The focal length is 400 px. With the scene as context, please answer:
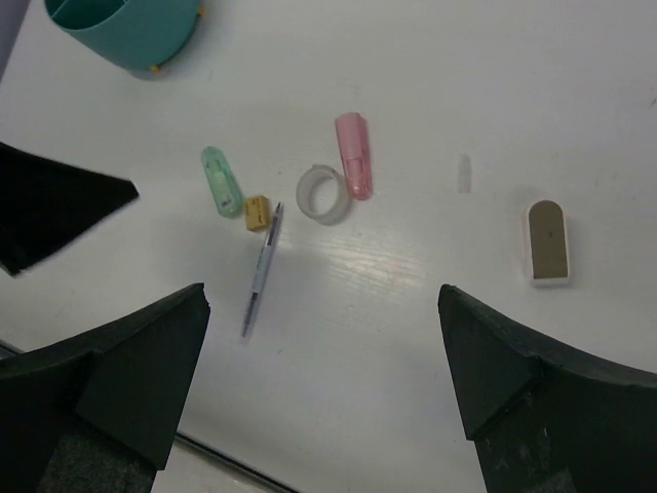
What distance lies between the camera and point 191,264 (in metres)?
0.431

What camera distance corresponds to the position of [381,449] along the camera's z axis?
341 mm

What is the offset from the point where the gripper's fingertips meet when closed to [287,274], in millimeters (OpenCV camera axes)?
(-42, 11, 245)

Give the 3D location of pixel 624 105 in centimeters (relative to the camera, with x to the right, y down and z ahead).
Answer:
(23.5, -11.3, 32.6)

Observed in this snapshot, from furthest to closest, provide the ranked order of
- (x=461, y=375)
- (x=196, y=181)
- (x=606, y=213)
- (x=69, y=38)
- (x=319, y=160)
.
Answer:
(x=69, y=38)
(x=196, y=181)
(x=319, y=160)
(x=606, y=213)
(x=461, y=375)

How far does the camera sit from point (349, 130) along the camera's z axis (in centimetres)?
38.7

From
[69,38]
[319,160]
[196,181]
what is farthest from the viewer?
[69,38]

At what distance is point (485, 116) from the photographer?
361 mm

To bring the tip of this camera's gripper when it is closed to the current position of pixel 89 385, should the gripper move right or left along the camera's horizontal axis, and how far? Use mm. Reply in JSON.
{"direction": "left", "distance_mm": 44}

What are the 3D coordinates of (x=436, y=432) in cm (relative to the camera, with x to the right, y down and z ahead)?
(8.2, 15.5, 32.9)

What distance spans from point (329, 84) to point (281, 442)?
35.3cm

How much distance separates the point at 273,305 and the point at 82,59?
44.9 centimetres

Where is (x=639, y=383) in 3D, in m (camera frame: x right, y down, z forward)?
(0.046, 0.021, 0.061)

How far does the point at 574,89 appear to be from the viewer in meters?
0.341

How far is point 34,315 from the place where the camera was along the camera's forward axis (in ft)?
1.612

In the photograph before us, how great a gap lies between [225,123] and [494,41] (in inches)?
11.30

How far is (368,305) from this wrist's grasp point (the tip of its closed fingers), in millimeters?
221

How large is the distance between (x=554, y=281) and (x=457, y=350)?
23.5 centimetres

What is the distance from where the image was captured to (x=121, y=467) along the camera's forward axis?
0.301ft

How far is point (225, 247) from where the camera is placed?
1.384ft

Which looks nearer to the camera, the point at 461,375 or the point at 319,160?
the point at 461,375

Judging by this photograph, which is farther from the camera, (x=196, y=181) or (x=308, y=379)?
(x=196, y=181)

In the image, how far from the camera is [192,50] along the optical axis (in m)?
0.483

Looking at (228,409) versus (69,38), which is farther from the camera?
(69,38)

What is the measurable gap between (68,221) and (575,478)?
258mm

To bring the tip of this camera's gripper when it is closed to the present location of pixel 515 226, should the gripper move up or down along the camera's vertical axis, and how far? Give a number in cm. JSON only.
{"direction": "up", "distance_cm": 3.4}

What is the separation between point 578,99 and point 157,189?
1.428 feet
